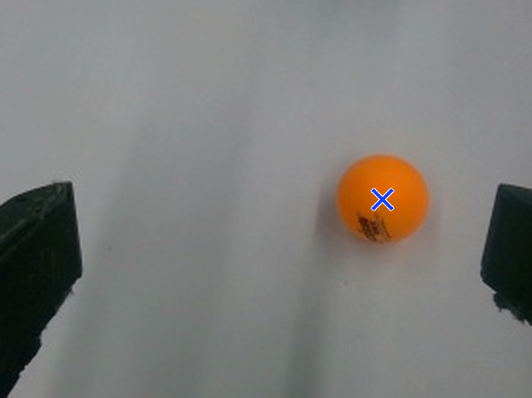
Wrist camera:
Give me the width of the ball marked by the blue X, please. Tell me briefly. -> The breadth of the ball marked by the blue X is about 39 mm.
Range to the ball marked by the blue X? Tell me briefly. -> Measured from the camera, the ball marked by the blue X is 174 mm away.
